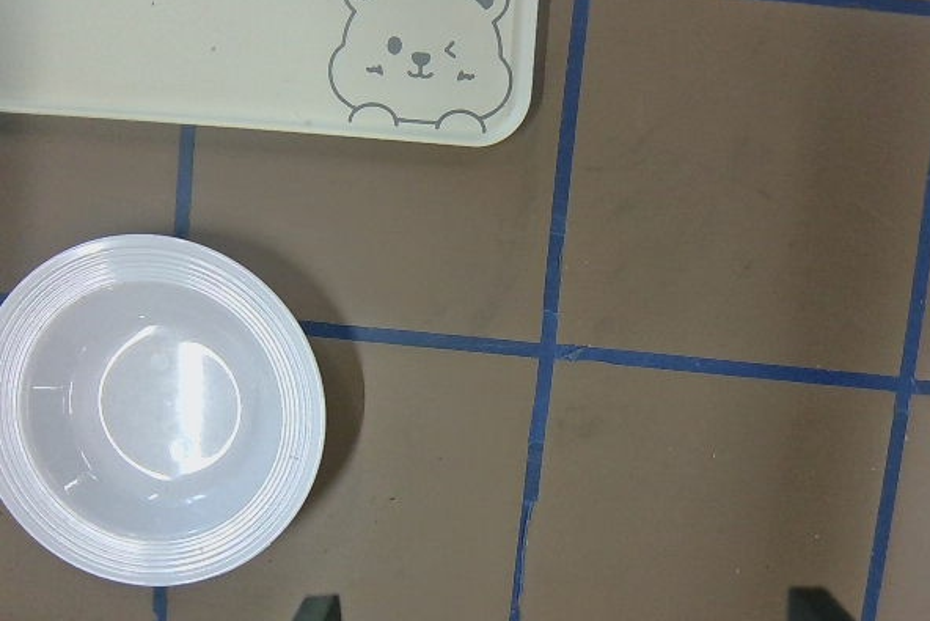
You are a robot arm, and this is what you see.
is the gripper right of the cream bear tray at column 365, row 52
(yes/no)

yes

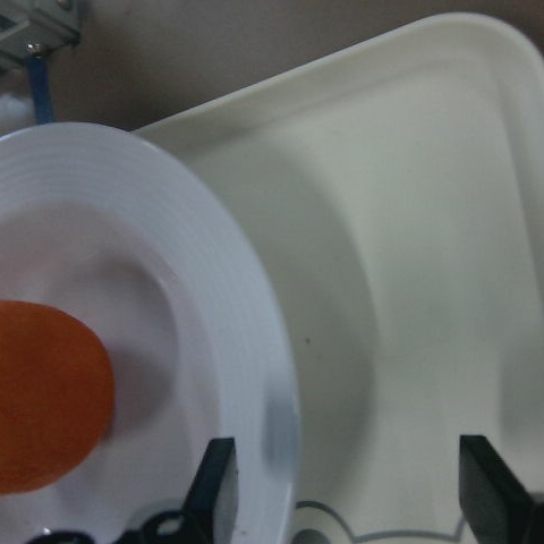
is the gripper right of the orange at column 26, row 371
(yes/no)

yes

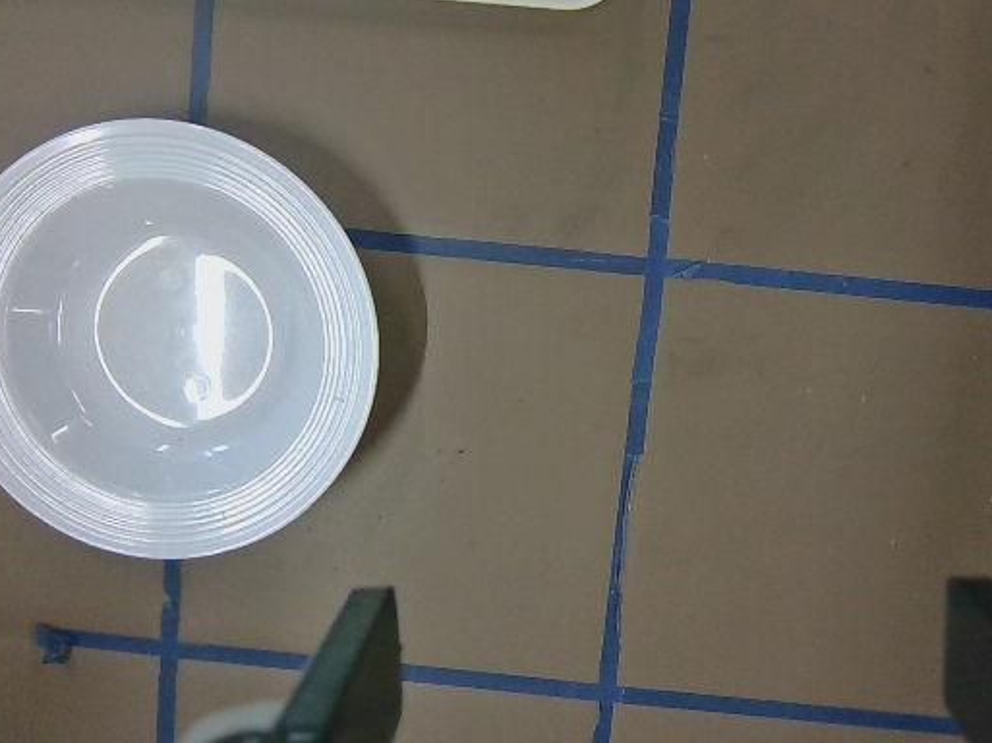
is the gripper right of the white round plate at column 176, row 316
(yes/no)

yes

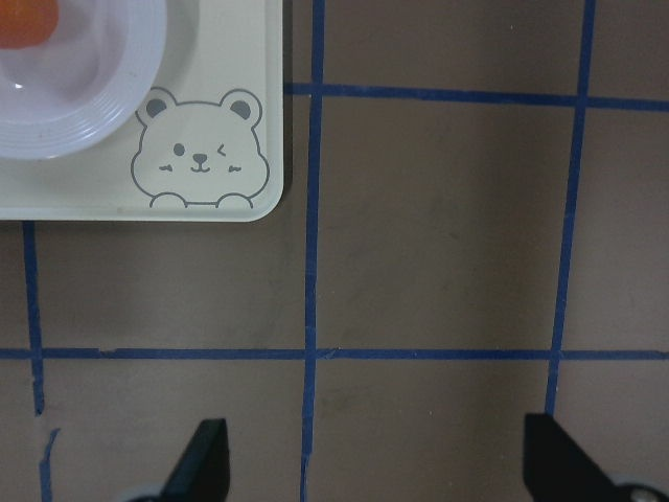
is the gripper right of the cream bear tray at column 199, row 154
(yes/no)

yes

